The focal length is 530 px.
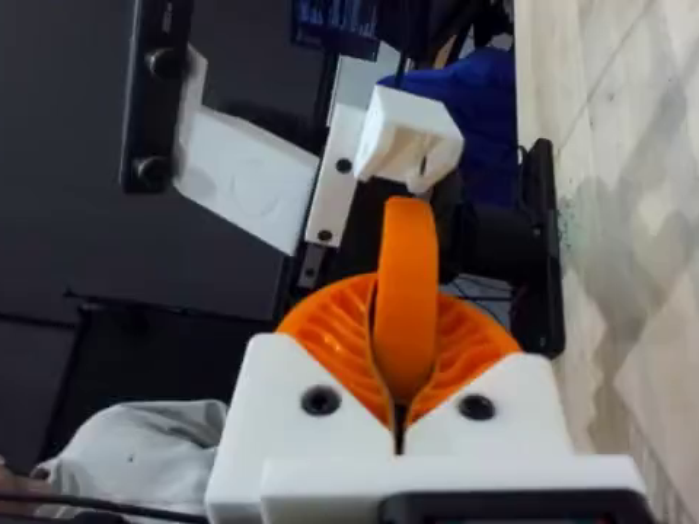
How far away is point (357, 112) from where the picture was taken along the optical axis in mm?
255

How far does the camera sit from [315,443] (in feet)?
0.386

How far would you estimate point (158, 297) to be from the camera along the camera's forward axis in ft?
4.219

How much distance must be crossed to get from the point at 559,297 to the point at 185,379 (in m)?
0.959

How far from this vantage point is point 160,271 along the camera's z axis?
1.303 metres

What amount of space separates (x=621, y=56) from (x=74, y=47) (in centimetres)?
147.0

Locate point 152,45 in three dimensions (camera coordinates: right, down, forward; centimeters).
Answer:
(-10.6, -11.7, 29.4)

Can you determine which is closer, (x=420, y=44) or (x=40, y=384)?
(x=420, y=44)

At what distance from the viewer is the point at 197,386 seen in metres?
1.173

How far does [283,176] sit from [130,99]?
98 millimetres

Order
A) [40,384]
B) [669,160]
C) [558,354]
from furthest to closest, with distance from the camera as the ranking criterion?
1. [40,384]
2. [558,354]
3. [669,160]

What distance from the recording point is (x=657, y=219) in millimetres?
302

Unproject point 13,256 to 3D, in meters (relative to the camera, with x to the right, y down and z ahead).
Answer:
(-0.773, -0.012, 1.282)

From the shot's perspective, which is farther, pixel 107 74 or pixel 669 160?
pixel 107 74

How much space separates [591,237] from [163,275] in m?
1.113

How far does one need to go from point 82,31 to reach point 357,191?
4.943 ft

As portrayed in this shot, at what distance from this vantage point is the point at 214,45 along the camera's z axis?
5.072 feet

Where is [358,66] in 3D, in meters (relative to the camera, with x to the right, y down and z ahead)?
(0.030, -0.591, 1.597)

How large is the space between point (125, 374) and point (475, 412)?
118.0cm

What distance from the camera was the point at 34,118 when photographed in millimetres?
1377

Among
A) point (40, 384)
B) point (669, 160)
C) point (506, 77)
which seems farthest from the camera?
point (40, 384)

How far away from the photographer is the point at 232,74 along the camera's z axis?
60.22 inches

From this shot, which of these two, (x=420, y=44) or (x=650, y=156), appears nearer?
(x=650, y=156)
